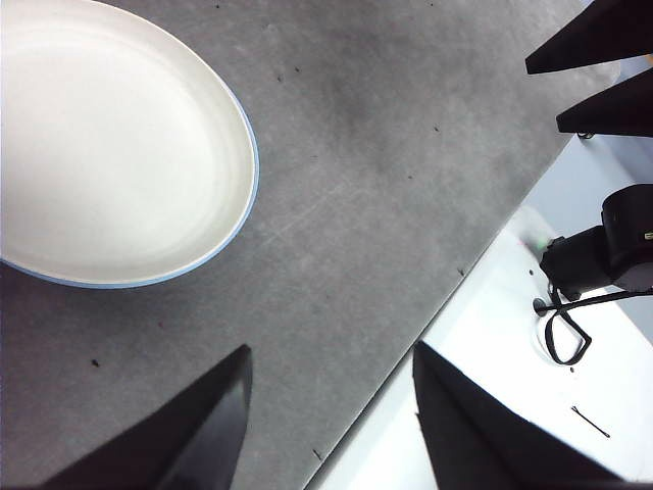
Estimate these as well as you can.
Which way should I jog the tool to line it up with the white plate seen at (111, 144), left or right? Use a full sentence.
Measured against the claw, the white plate seen at (111, 144) lies left.
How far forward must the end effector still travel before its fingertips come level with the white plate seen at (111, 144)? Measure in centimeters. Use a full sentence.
Projected onto the approach axis, the distance from the fingertips to the white plate seen at (111, 144) comes to 21.4 centimeters.
